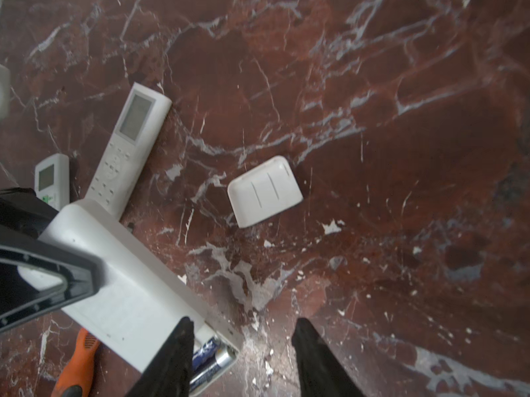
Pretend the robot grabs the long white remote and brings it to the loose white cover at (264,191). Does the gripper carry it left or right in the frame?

Right

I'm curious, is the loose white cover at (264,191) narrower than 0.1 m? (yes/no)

Yes

